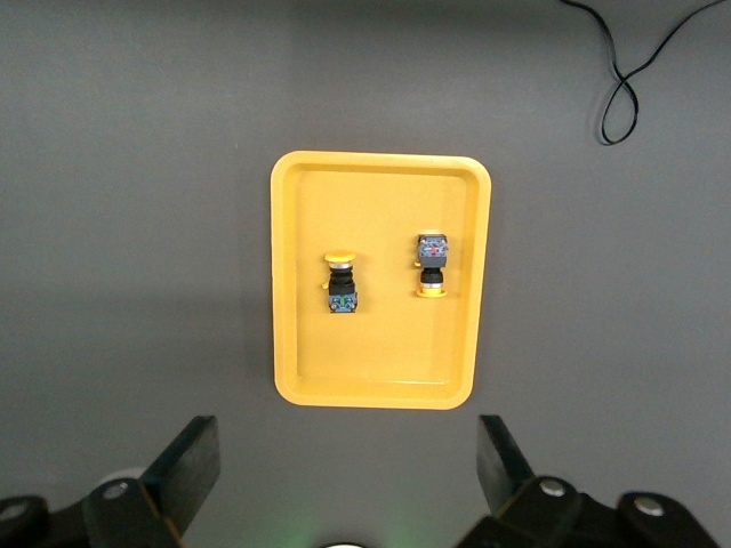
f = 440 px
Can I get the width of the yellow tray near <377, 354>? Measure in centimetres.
Around 26.6 cm.
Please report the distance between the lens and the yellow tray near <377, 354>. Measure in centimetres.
Around 61.3 cm.
